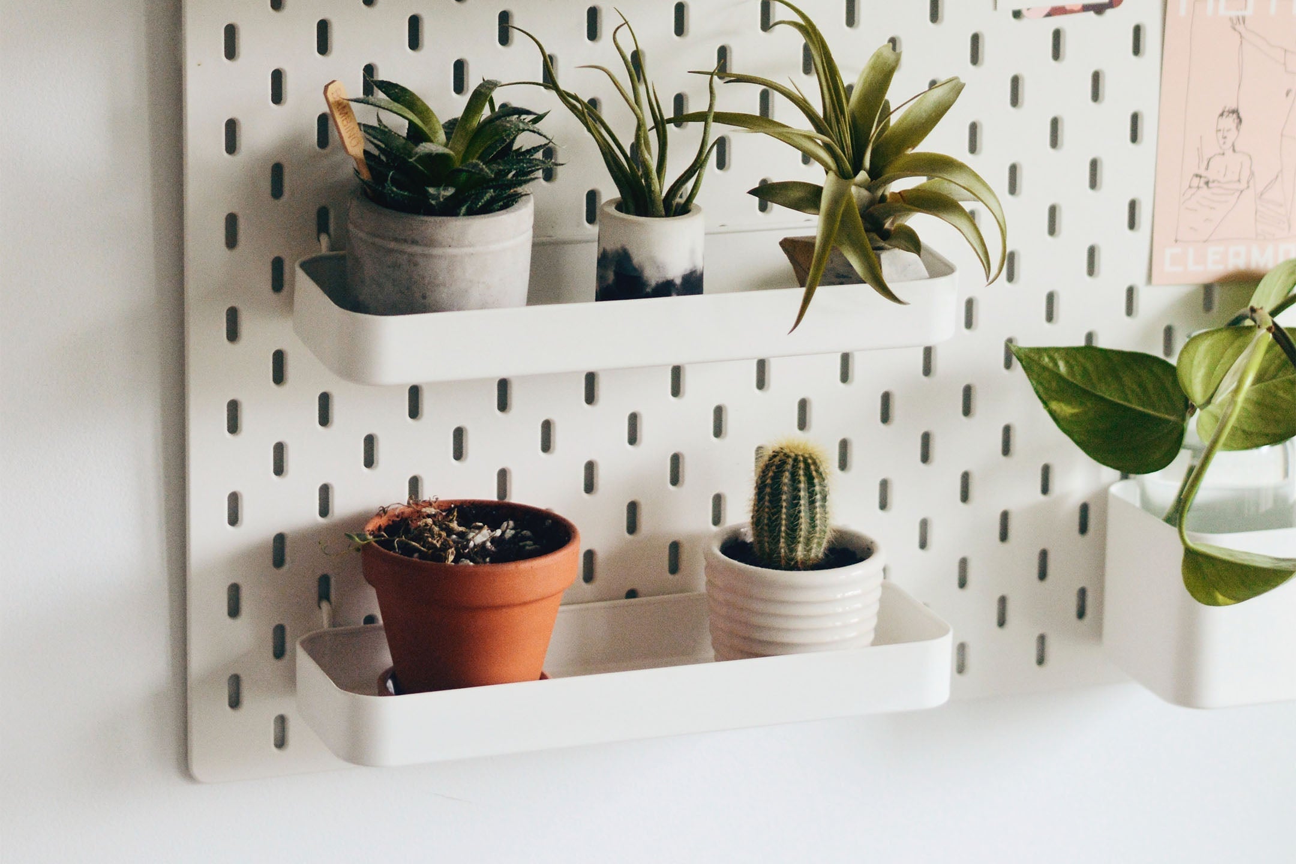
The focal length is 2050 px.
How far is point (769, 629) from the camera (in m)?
0.902
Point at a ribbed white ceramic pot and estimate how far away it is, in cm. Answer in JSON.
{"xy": [791, 601], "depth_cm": 89.7}
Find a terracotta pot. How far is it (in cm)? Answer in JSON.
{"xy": [469, 612], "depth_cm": 85.0}
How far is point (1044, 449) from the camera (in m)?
1.018
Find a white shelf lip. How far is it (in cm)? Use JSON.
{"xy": [609, 328], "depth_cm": 83.8}
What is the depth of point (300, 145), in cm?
88.0
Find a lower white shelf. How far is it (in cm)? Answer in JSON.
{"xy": [613, 686], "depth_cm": 86.6}
